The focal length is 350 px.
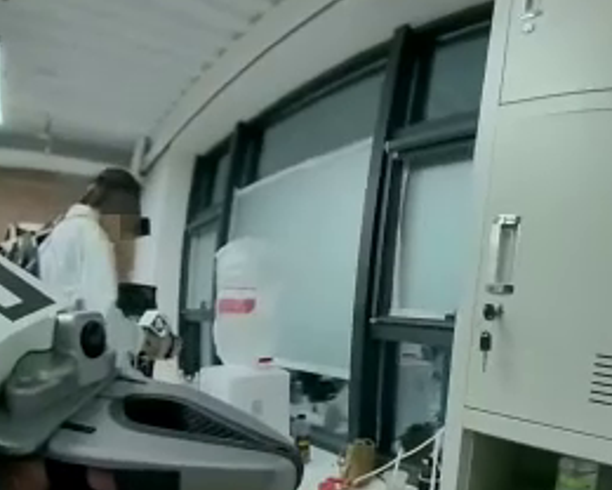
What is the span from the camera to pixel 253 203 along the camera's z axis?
302.4 centimetres

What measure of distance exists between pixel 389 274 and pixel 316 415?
96.6 cm

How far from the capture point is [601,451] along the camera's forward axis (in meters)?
0.26

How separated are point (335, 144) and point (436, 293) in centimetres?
129.2

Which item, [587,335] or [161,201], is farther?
[161,201]

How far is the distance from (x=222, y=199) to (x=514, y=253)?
3.07 m

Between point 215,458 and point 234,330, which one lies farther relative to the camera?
point 234,330

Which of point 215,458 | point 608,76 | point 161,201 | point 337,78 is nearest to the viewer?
point 215,458

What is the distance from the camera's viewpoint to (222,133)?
372.0 cm

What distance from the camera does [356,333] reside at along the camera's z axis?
1658mm

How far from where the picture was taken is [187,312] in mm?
3753

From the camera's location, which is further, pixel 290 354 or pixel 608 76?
pixel 290 354

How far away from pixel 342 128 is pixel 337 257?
34.85 inches

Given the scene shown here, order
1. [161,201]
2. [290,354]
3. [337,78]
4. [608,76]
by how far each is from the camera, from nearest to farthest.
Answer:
[608,76] → [290,354] → [337,78] → [161,201]

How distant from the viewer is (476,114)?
1.40 m

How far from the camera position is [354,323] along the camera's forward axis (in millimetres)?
1682

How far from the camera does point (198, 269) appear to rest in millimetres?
3786

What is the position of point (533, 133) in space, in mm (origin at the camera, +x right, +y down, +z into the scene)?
(296, -182, 460)

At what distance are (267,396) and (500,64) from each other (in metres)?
1.40

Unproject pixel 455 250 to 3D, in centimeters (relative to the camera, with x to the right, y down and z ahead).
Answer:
(60.3, -0.1, 144.4)

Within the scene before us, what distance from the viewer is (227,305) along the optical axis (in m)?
1.60

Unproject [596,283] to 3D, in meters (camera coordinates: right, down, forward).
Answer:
(0.331, 0.021, 0.332)

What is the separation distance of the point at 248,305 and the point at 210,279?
2.02 meters
